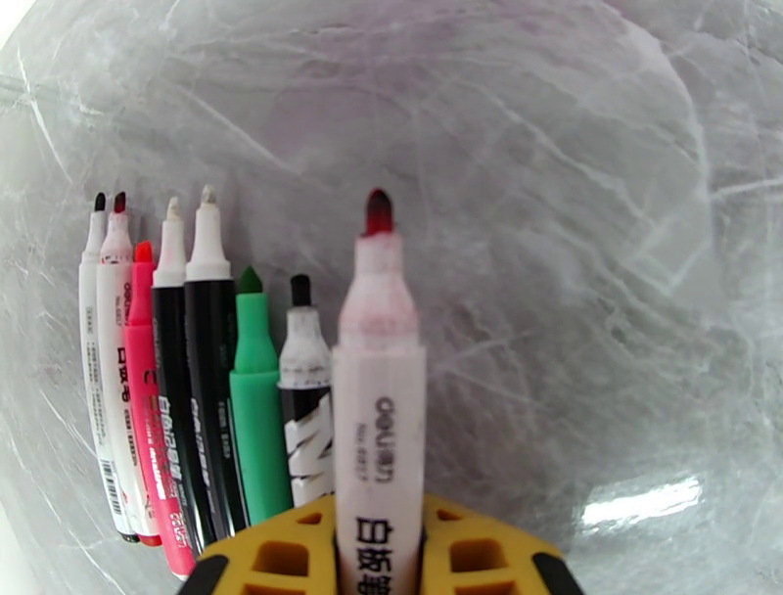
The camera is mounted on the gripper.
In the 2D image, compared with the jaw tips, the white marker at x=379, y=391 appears higher.
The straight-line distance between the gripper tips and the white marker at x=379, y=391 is 2 inches.
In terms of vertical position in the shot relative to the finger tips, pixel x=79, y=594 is further down.
